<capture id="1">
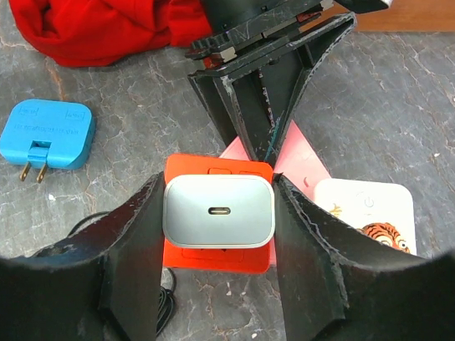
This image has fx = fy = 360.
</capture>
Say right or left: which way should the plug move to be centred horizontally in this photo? Right
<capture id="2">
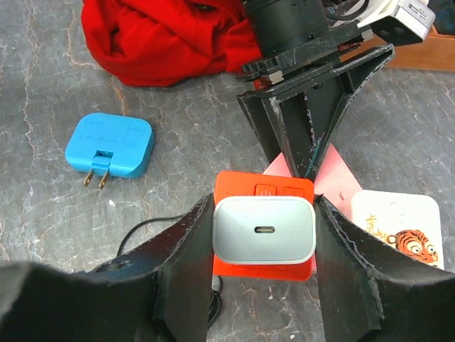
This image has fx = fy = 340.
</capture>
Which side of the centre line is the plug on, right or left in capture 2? Left
